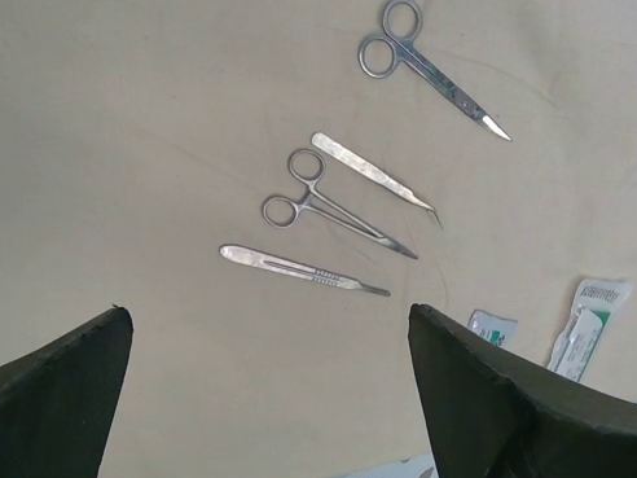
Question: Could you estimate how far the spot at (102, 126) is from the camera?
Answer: 0.296 m

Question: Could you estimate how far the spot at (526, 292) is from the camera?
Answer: 0.431 m

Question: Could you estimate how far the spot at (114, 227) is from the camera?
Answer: 0.317 m

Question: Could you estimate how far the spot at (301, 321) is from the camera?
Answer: 0.379 m

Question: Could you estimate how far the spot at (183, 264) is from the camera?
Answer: 0.339 m

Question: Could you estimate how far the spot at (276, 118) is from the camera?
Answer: 0.324 m

